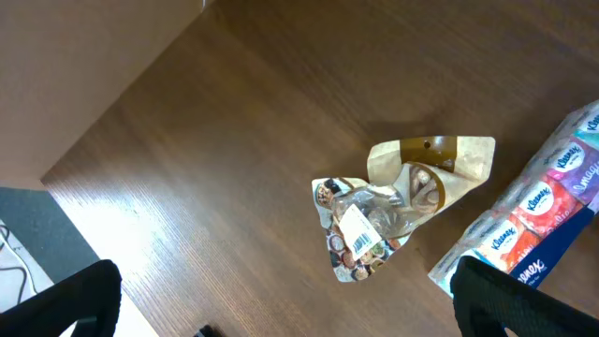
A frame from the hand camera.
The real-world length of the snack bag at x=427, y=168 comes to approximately 20.5 centimeters.
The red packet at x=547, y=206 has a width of 5.5 centimeters.
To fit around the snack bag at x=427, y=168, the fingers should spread 10.6 centimeters.
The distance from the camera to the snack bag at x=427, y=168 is 34.9 centimeters.
